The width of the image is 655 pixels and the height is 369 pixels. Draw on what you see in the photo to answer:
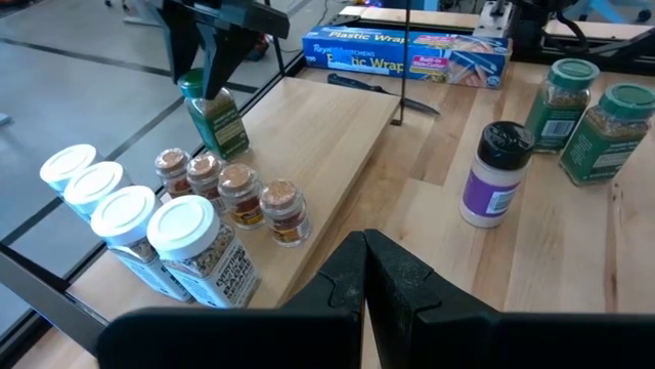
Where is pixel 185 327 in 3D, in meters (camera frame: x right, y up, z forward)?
(-0.015, -0.015, 0.034)

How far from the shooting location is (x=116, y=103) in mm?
2341

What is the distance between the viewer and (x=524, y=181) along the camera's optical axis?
1.309 ft

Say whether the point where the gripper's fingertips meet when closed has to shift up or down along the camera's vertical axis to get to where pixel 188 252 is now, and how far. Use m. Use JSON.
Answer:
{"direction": "down", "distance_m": 0.022}

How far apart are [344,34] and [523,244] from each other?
0.454 meters

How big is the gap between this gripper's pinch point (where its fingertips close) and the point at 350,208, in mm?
292

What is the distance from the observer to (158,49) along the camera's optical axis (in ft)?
9.378

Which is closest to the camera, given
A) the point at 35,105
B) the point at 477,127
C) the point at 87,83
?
the point at 477,127

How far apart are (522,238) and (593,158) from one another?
0.117 m

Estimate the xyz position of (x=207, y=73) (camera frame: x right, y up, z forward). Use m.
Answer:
(-0.118, 0.110, 0.318)

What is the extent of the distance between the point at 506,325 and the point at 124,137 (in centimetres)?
240.3

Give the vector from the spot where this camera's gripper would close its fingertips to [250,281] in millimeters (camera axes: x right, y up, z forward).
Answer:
(-77, -60, 170)

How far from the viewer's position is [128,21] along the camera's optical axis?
3.421m

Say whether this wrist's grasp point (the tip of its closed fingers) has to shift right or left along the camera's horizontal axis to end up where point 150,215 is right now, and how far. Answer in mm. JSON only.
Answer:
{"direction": "left", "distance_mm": 132}

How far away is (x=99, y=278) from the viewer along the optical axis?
12.57 inches

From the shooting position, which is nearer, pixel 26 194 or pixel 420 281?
pixel 420 281

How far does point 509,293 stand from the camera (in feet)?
1.024

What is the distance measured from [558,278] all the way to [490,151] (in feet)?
0.472

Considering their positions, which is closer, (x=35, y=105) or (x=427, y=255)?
(x=427, y=255)

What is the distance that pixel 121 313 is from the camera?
0.972 ft

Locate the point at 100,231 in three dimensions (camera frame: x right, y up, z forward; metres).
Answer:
(-0.154, -0.029, 0.221)

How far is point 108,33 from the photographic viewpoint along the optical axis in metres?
3.230

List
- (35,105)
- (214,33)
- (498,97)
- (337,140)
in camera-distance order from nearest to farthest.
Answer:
1. (214,33)
2. (337,140)
3. (498,97)
4. (35,105)

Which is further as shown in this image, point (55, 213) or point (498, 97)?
point (55, 213)

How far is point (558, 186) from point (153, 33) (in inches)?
144.14

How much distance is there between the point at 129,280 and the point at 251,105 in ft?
1.042

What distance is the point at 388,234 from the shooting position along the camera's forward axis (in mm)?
371
